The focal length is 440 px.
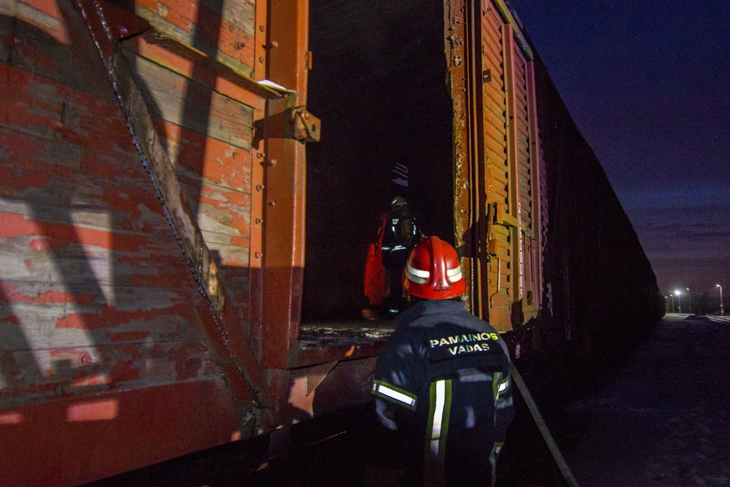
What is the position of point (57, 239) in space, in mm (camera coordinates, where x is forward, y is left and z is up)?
(1352, 939, 12)

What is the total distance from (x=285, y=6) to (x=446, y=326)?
65.4 inches

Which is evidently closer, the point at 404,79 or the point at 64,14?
the point at 64,14

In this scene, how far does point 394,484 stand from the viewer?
6.64 ft

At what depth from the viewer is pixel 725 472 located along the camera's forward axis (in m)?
3.97

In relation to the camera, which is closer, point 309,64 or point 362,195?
point 309,64

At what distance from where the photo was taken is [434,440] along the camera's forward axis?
1810mm

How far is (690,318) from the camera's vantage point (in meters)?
31.9

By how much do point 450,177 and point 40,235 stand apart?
5.64 metres

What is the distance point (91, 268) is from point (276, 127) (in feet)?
3.19

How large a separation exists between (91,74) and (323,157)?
5388 millimetres

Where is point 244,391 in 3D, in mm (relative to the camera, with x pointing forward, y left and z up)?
(1830, 499, -611)

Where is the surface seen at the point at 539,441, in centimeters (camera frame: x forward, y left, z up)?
(470, -185, -210)

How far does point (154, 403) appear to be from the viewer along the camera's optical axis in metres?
1.53

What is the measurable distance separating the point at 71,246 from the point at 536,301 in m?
4.88

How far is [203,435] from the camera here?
1.66 m

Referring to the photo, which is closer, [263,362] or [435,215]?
[263,362]

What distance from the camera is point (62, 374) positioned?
4.37ft

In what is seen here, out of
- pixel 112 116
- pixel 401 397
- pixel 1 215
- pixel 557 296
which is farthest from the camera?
pixel 557 296

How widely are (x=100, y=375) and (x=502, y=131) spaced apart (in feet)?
14.4

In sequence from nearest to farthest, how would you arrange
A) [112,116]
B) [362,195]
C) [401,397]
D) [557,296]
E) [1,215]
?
[1,215], [112,116], [401,397], [557,296], [362,195]

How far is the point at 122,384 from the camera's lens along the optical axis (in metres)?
1.47

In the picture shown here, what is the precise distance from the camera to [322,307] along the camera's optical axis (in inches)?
264
